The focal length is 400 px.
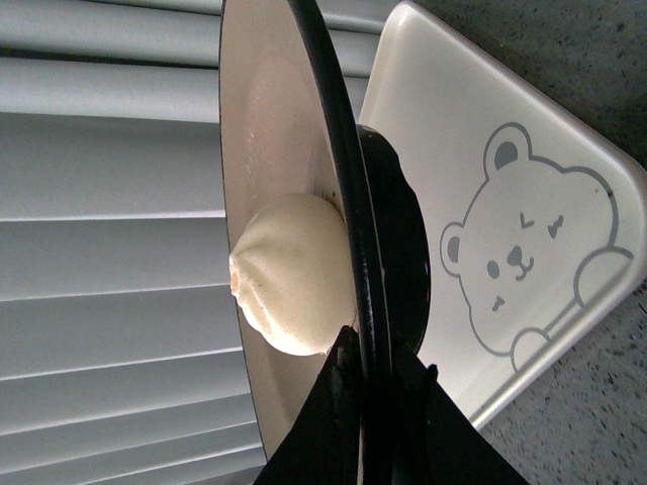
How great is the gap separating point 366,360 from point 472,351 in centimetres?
18.3

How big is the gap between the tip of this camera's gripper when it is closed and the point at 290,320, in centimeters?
4.3

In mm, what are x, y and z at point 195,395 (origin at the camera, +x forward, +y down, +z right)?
(683, 253, -219)

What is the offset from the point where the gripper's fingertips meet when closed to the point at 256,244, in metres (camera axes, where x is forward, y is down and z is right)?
(0.045, -0.024, -0.032)

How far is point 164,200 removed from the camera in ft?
1.304

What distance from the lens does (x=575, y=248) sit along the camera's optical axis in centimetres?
16.6

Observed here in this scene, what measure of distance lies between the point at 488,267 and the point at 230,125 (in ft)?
0.540

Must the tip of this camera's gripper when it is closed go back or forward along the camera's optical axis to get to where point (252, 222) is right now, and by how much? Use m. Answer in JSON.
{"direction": "forward", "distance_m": 0.057}

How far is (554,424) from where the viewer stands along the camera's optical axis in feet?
0.608

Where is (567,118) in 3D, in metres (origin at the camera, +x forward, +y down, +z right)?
(0.165, -0.053, 0.101)

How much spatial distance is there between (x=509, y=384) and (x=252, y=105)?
0.630 ft

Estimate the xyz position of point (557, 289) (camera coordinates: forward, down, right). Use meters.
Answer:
(0.176, 0.019, 0.103)

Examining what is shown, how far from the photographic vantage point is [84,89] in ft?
1.021

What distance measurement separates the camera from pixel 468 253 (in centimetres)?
23.8

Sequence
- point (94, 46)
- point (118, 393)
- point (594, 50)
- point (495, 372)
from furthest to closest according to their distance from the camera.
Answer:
point (118, 393)
point (94, 46)
point (495, 372)
point (594, 50)

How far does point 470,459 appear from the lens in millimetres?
60

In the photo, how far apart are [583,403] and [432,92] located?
0.203 meters

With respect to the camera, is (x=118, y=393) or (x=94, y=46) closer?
(x=94, y=46)

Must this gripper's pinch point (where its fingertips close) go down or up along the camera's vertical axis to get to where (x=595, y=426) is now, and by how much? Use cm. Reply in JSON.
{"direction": "down", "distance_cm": 5.2}

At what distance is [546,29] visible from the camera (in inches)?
7.14

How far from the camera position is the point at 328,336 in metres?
0.136

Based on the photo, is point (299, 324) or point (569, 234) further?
point (569, 234)

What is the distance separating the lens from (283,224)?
14.4 centimetres

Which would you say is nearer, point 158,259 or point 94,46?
point 94,46

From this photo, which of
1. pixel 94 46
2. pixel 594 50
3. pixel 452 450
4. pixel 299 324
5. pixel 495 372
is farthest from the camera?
pixel 94 46

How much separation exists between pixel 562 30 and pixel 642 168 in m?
0.073

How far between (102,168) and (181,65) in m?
0.130
